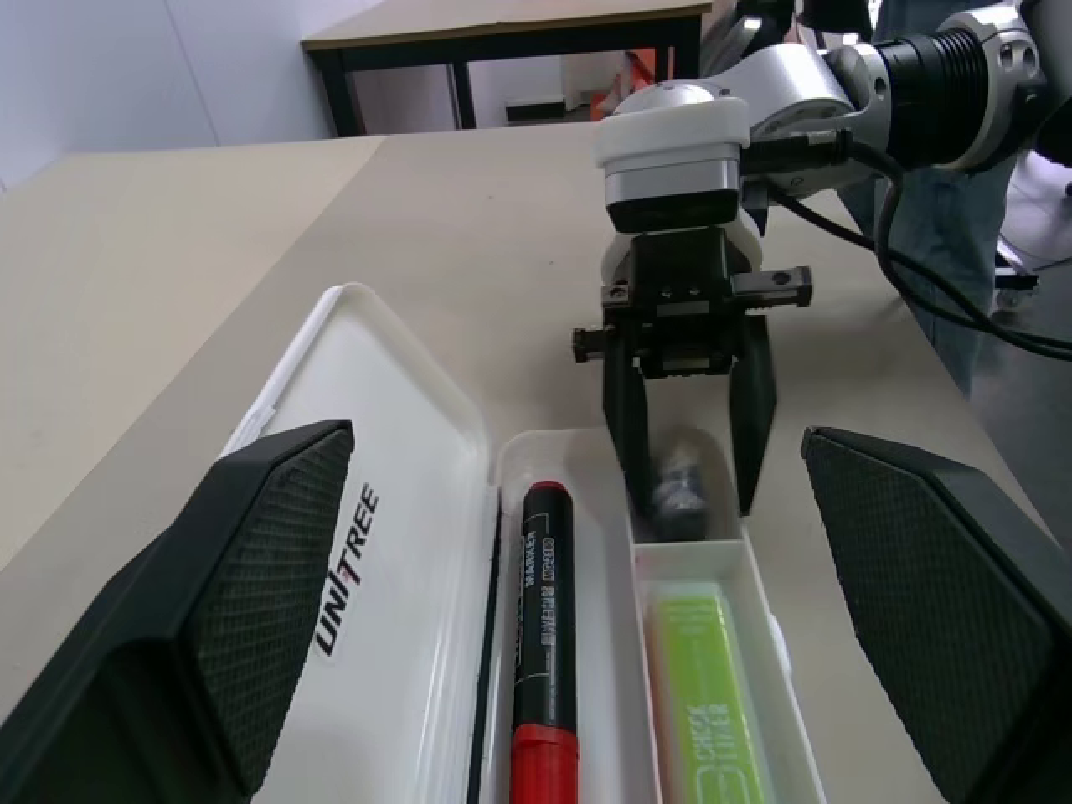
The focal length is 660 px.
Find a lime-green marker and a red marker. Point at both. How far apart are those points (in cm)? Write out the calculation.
Lime-green marker: at (709, 752), depth: about 18.0 cm
Red marker: at (545, 752), depth: about 18.0 cm
Gap in the image plane: about 4.5 cm
Depth gap = 18.0 - 18.0 = 0.0 cm
Total distance = sqrt(gap in the image plane^2 + depth gap^2) = sqrt(4.5^2 + 0.0^2) = 4.5 cm
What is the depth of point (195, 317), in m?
0.418
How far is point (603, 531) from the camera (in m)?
0.248
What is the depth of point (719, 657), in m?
0.203
